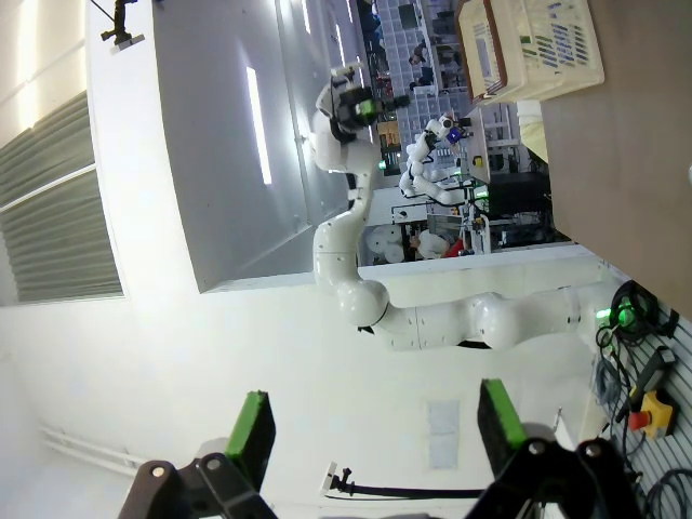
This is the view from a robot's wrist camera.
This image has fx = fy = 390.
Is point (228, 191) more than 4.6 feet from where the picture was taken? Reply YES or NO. YES
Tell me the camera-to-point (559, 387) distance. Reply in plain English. The distance between the lens and point (559, 387) is 6.1 feet.
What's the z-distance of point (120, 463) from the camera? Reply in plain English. Seen from the camera, point (120, 463) lies at a depth of 9.4 feet.
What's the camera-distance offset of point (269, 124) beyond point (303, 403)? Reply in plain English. Along the optical axis, point (269, 124) is offset behind point (303, 403) by 3.6 feet.
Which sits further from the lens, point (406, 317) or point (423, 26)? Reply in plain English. Looking at point (423, 26) and point (406, 317), the one further back is point (423, 26).
